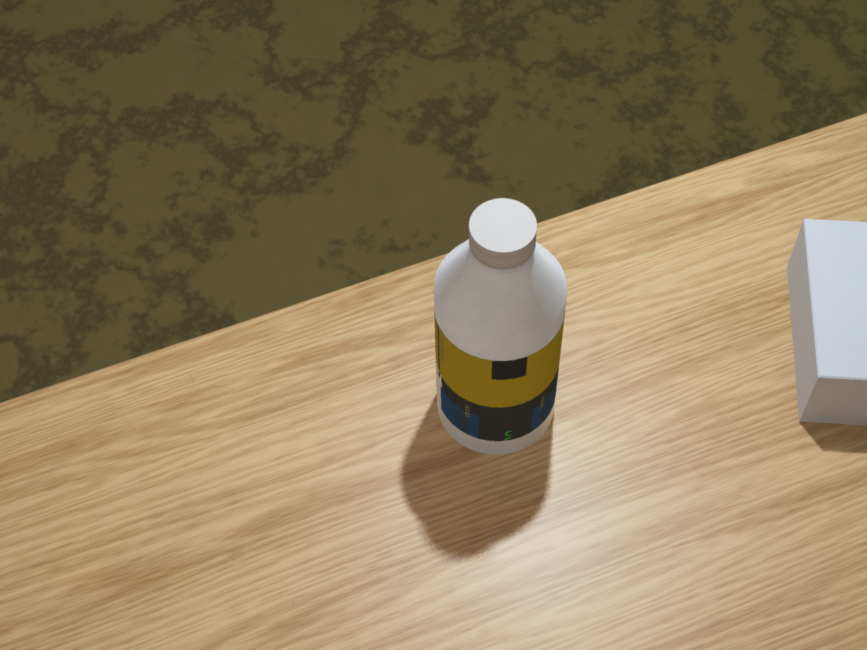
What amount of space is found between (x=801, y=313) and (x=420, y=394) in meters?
0.209

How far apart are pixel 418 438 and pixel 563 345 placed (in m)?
0.098

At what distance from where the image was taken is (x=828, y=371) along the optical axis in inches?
26.93

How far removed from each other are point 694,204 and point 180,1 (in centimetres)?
145.4

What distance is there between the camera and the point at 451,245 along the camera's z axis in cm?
181.9

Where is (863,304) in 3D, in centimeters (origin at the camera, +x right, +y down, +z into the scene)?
(22.3, -1.1, 70.6)

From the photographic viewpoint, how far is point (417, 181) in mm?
1881

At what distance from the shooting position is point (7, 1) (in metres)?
2.089

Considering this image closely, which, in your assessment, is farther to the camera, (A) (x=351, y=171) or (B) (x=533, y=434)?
(A) (x=351, y=171)

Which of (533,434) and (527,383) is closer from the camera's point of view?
(527,383)

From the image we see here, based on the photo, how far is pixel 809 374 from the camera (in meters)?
0.703

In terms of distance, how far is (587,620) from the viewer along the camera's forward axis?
66.4cm

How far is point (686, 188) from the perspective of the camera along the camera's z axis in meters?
0.810

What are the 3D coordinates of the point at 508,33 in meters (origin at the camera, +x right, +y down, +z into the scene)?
(0.112, -0.436, 2.034)

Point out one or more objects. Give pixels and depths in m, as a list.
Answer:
- bottle (498,331): 0.621 m

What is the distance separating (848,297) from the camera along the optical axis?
708 millimetres

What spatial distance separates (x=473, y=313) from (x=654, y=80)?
4.702 feet

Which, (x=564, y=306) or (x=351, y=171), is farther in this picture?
(x=351, y=171)
